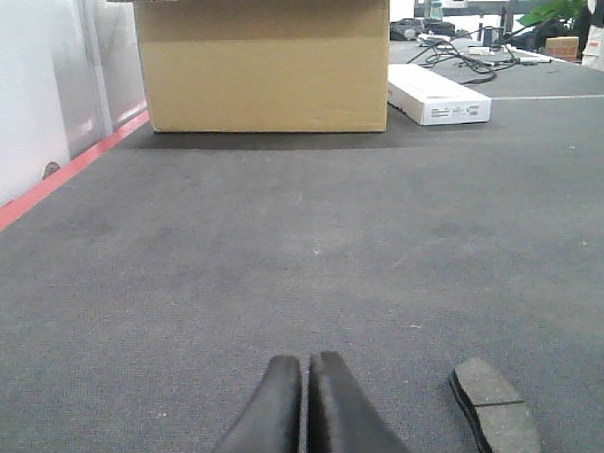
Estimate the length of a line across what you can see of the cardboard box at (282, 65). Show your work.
True size ≈ 44.3 cm
Opposite edges: (142, 65), (386, 65)
Size in the image = 386 - 142 = 244 px
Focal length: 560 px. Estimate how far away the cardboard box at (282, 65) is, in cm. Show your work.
Depth = focal length · true size / size in the image = 560 · 44.3 / 244 = 101.7 cm
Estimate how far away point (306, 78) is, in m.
1.033
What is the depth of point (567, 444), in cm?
33.5
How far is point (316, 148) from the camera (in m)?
0.973
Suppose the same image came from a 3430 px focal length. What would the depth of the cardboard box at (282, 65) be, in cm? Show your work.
Depth = focal length · true size / size in the image = 3430 · 44.3 / 244 = 622.7 cm
